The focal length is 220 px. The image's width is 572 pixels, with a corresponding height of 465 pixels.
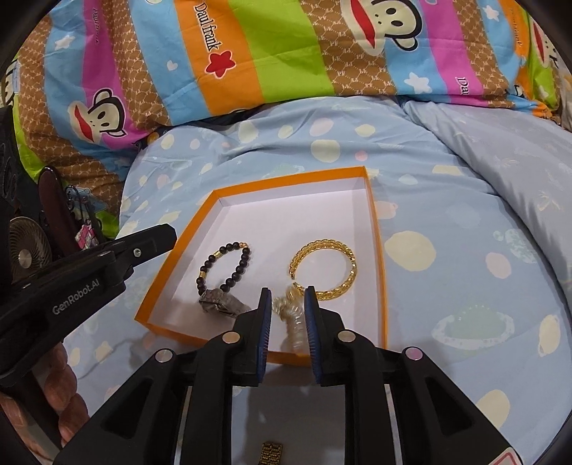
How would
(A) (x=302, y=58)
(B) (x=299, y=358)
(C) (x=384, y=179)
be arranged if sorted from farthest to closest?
(A) (x=302, y=58) → (C) (x=384, y=179) → (B) (x=299, y=358)

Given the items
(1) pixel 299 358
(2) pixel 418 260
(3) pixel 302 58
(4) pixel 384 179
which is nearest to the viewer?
(1) pixel 299 358

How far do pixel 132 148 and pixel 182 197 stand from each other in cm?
37.0

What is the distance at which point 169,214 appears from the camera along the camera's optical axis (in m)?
0.36

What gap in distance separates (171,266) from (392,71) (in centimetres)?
55.9

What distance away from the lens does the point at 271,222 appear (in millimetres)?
254

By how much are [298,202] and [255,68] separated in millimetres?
346

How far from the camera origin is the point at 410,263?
16.4 centimetres

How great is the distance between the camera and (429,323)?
0.404ft

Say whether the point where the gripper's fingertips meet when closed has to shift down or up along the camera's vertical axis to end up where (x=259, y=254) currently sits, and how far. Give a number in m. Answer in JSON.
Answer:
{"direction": "up", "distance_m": 0.023}

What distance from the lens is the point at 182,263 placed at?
232 millimetres

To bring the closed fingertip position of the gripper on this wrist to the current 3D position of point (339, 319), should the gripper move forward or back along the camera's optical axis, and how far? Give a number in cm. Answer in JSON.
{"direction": "back", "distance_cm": 4.1}

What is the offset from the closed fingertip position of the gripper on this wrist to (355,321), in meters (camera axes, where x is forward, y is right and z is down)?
(0.015, 0.047, 0.020)

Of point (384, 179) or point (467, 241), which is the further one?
point (384, 179)

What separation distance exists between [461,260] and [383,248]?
0.07 m

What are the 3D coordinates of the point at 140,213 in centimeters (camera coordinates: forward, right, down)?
(42.3, -33.3, -6.2)

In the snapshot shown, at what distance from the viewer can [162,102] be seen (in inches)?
16.81

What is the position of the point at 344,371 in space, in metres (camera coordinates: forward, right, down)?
(0.063, 0.019, 0.043)

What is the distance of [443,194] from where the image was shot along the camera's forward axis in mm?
207

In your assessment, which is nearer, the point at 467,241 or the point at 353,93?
the point at 467,241

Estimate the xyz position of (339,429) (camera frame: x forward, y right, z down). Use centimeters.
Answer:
(9.3, 3.1, 11.0)

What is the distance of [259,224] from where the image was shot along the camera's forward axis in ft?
0.84

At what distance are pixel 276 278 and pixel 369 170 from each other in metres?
0.19

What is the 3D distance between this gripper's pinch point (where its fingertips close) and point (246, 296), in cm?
7.1

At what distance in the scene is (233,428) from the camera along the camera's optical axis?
0.10 m

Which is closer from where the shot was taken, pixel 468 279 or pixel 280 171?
pixel 468 279

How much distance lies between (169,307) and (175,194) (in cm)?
28.3
